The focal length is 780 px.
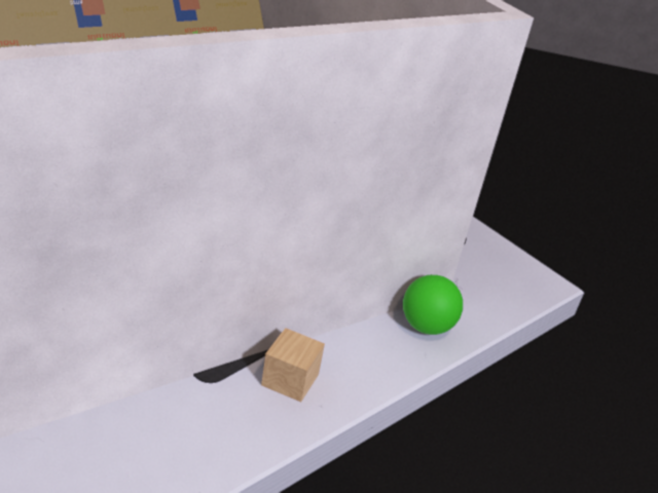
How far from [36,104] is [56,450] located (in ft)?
0.66

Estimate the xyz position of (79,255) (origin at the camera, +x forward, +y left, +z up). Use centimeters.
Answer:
(39.6, 12.4, -0.4)

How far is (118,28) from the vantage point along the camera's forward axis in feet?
1.84

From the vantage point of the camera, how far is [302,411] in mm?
485

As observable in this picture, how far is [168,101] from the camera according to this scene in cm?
37.3

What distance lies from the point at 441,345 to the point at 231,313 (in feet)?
0.52

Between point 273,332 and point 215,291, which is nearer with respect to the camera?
point 215,291

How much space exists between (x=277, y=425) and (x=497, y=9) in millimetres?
290

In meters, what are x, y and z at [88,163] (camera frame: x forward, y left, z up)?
(0.369, 0.112, 0.039)

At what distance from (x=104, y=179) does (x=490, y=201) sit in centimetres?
194.9

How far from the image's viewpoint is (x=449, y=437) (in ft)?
4.89

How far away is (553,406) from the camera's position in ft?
5.25

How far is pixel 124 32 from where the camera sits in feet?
1.85

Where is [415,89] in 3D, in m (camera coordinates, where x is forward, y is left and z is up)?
(0.458, -0.051, 0.092)

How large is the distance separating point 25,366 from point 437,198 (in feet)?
0.90

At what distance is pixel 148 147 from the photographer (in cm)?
38.1

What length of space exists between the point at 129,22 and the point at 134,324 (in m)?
0.24

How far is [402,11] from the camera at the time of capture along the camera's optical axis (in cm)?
56.2

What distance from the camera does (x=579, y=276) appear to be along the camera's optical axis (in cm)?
199.7

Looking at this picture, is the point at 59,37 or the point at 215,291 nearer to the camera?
the point at 215,291
